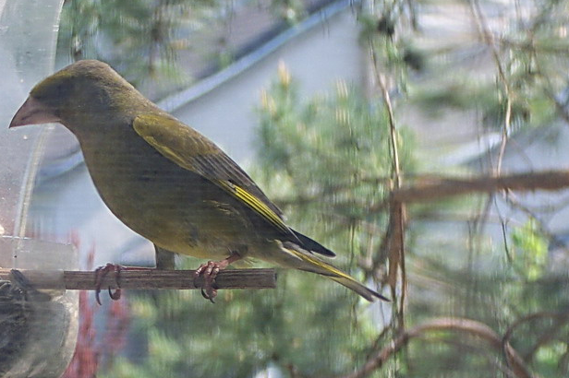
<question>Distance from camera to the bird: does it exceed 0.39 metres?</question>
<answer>yes</answer>
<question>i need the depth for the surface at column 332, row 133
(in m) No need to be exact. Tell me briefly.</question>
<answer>Roughly 0.60 metres from the viewpoint.</answer>
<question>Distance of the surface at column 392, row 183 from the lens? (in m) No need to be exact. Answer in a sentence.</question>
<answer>The camera is 0.60 metres from the surface at column 392, row 183.</answer>
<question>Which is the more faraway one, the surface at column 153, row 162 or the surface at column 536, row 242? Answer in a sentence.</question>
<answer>The surface at column 536, row 242 is more distant.</answer>
